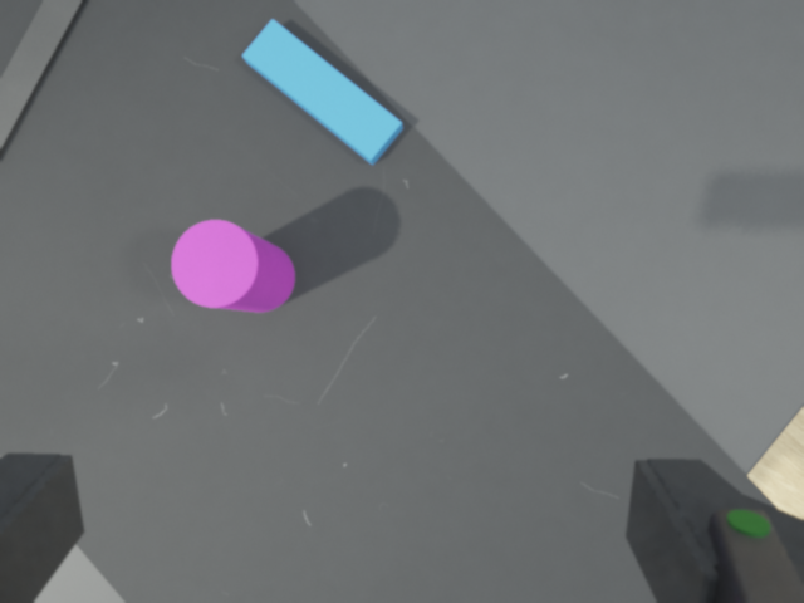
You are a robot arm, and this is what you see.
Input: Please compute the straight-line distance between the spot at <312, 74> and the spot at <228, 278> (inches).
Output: Approximately 4 in
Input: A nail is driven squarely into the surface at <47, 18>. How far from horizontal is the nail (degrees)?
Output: Approximately 90 degrees
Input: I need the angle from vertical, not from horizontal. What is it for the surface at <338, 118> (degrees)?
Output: Approximately 90 degrees
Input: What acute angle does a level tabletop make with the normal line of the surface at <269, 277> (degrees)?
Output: Approximately 0 degrees
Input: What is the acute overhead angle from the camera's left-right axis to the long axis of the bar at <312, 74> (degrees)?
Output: Approximately 40 degrees
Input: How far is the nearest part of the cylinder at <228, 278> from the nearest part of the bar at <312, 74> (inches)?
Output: Approximately 2 in
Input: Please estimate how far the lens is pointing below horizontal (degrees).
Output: Approximately 86 degrees
